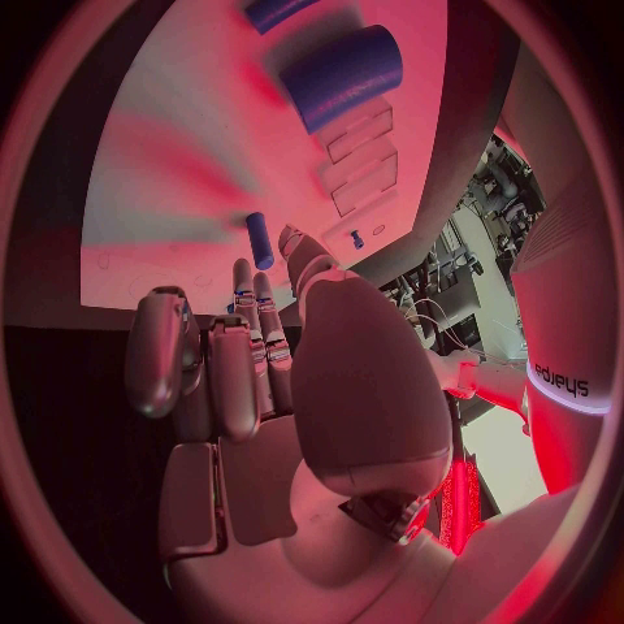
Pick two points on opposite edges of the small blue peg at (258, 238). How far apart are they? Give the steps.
Physical size ≈ 4.1 cm
Edges: (253, 214), (266, 269)
Apparent size = √((266 - 253)² + (269 - 214)²) = 57 px
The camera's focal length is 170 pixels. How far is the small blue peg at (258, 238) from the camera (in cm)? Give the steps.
Depth = focal length × physical size / apparent size = 170 × 4.1 / 57 = 12.2 cm
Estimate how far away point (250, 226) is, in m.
0.13
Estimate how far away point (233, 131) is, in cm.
8.0
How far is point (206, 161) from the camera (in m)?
0.09
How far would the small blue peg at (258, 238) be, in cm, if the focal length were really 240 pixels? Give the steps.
Depth = focal length × physical size / apparent size = 240 × 4.1 / 57 = 17.3 cm
